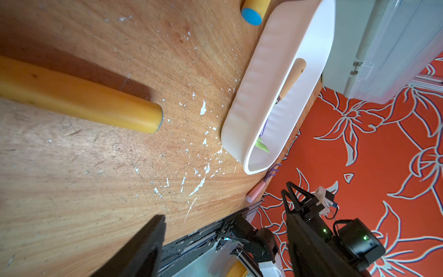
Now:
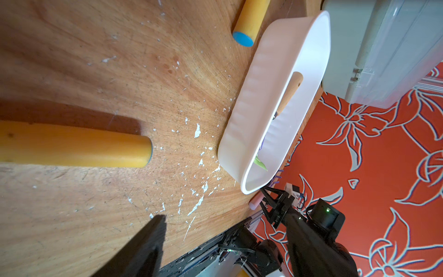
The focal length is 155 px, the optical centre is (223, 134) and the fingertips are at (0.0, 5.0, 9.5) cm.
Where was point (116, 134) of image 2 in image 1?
[129, 95]
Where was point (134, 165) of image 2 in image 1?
[145, 129]
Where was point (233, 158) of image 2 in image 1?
[236, 139]
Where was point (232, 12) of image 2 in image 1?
out of view
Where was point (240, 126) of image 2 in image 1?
[245, 106]
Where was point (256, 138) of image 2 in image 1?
[260, 119]
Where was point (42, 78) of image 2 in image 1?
[62, 28]
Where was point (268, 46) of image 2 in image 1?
[274, 27]
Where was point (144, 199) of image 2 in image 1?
[150, 171]
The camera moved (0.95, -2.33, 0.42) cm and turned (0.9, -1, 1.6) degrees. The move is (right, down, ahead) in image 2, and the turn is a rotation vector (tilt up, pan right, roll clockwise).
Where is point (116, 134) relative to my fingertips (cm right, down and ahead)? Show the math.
Match in image 1: (129, 95)
Lens distortion: small
With the camera's turn undone = (129, 95) rotated by (-0.9, 1, -1.6) degrees = (132, 101)
Shift in y = 101 − 134 = -33 px
Pixels from centre = 101 − 134 = -33 px
Depth = (focal length × move down − pixels from centre × move ahead) ÷ shift = (155 × (-2.33) − (-33) × 0.42) ÷ (-33) = (-361.15 − (-13.86)) ÷ (-33) = -347.29 ÷ (-33) = 10.5 cm
Right of the camera = (x − centre x) × depth ÷ focal length = (116 − 223) × 10.5 ÷ 155 = -7.2 cm
Down from the camera = (y − centre y) × depth ÷ focal length = (134 − 134) × 10.5 ÷ 155 = 0.0 cm
From the fingertips = (right, down, depth) − fingertips = (-7.2, 0.0, 10.5) − (0.0, 5.0, 9.5) = (-7.2, -5.0, 1.0) cm
Would closing now pinch that exact spot? no
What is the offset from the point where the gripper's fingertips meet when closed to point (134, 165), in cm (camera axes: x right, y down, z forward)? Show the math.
Match in image 1: (145, 129)
Lens distortion: small
With the camera's turn undone = (145, 129) rotated by (-0.9, 1, -1.6) degrees = (148, 134)
Shift in y = 134 − 165 = -31 px
Pixels from centre = 134 − 134 = 0 px
Depth = (focal length × move down − pixels from centre × move ahead) ÷ shift = (155 × (-2.33) − 0 × 0.42) ÷ (-31) = (-361.15 − 0) ÷ (-31) = -361.15 ÷ (-31) = 11.6 cm
Right of the camera = (x − centre x) × depth ÷ focal length = (134 − 223) × 11.6 ÷ 155 = -6.7 cm
Down from the camera = (y − centre y) × depth ÷ focal length = (165 − 134) × 11.6 ÷ 155 = 2.3 cm
From the fingertips = (right, down, depth) − fingertips = (-6.7, 2.3, 11.6) − (0.0, 5.0, 9.5) = (-6.7, -2.7, 2.1) cm
Would closing now pinch that exact spot? no
